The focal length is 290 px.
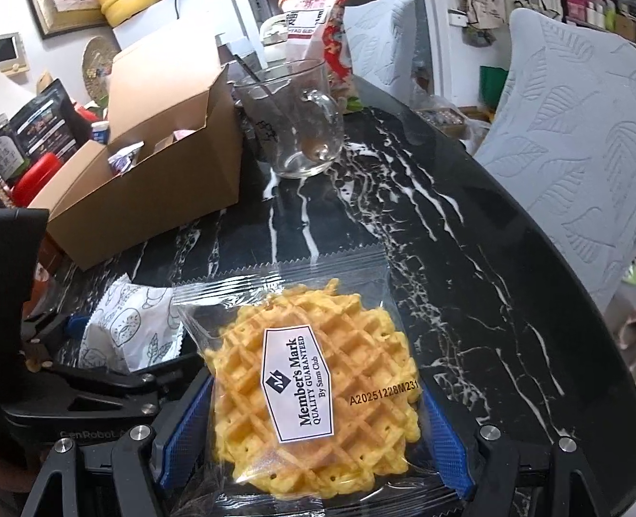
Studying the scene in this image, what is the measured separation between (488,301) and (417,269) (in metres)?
0.051

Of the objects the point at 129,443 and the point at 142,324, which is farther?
the point at 142,324

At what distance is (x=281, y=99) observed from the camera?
221 millimetres

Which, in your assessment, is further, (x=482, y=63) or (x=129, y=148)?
(x=482, y=63)

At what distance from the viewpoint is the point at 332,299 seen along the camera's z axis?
12.0cm

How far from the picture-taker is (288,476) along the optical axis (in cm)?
7.3

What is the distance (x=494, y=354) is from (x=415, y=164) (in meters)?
0.200

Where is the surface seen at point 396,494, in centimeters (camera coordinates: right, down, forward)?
(3.2, 9.2, 8.5)

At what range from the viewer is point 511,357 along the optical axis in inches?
5.13

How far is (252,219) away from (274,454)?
0.213 meters

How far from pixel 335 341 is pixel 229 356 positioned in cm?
4.0

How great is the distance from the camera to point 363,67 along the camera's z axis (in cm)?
64.1

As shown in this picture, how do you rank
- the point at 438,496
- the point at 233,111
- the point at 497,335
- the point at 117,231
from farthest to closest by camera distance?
the point at 233,111 > the point at 117,231 > the point at 497,335 > the point at 438,496

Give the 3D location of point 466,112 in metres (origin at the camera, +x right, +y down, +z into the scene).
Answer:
(1.069, -1.097, 1.763)

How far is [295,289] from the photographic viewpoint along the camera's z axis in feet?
0.422

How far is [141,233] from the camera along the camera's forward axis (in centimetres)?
27.9

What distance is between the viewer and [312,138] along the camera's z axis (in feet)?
0.841

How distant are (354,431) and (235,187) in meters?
0.260

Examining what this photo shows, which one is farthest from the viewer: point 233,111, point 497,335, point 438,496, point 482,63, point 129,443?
point 482,63

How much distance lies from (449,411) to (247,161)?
1.139ft

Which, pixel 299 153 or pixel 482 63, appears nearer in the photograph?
pixel 299 153

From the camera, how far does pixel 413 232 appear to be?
20.9 centimetres

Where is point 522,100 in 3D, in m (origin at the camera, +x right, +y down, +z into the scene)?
(0.403, -0.331, 0.423)
